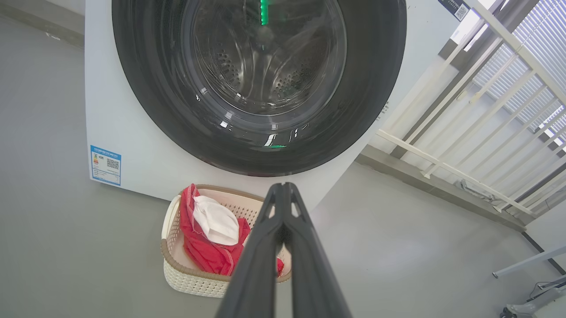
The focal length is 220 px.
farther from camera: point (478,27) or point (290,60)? point (478,27)
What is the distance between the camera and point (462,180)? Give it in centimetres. 172.2
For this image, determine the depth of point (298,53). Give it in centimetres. 42.2
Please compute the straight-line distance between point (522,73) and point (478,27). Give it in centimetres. 42.3
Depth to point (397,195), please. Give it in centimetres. 134.1
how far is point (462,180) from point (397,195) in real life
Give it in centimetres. 84.5
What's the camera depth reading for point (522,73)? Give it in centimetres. 121.9
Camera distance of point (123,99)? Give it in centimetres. 42.0
